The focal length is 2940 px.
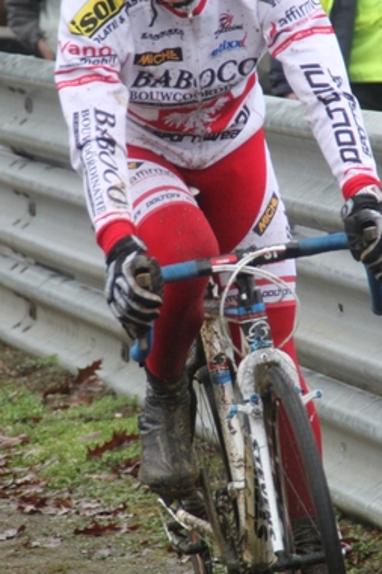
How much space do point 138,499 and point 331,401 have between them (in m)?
1.21

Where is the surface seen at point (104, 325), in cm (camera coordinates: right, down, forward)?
(-42, 19, 1445)

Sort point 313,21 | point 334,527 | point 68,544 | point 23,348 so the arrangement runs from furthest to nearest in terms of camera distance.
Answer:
point 23,348 > point 68,544 > point 313,21 > point 334,527

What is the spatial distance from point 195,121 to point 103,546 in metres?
2.53

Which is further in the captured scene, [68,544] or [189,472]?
[68,544]

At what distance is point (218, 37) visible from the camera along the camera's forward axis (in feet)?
29.0

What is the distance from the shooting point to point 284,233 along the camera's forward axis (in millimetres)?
9396

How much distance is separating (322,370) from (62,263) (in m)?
3.98

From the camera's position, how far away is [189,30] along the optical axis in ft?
28.8

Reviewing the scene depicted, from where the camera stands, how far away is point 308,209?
1142 cm

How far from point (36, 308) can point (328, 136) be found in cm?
808

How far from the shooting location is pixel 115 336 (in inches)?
569

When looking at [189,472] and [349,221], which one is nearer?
[349,221]

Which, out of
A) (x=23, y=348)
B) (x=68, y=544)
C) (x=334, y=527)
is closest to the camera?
(x=334, y=527)

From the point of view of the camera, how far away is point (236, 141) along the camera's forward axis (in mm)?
9402

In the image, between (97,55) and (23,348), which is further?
(23,348)

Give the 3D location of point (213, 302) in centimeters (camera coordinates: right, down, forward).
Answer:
(7, 5, 881)

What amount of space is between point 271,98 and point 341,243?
4174 mm

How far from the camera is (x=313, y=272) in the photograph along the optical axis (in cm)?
1137

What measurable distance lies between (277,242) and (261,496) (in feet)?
5.16

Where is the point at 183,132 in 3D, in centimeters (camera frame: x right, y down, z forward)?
(-2, -49, 925)

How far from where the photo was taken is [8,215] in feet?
54.6

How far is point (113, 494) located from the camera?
12.1 m
